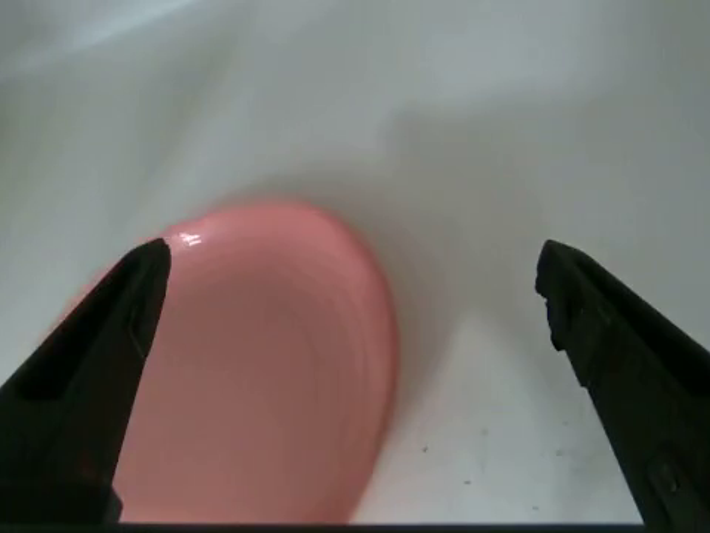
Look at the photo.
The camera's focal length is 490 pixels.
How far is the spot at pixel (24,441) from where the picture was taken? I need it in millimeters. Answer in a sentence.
From the viewpoint of this photo, the spot at pixel (24,441) is 62 mm away.
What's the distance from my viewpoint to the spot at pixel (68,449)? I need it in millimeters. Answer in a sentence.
The z-distance from the camera to the spot at pixel (68,449) is 67 mm.
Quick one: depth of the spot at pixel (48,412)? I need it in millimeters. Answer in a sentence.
The picture puts the spot at pixel (48,412) at a depth of 67 mm.
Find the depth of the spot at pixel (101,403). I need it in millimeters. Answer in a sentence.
The spot at pixel (101,403) has a depth from the camera of 78 mm.
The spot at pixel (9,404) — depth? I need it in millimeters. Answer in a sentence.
The range from the camera to the spot at pixel (9,404) is 67 mm.
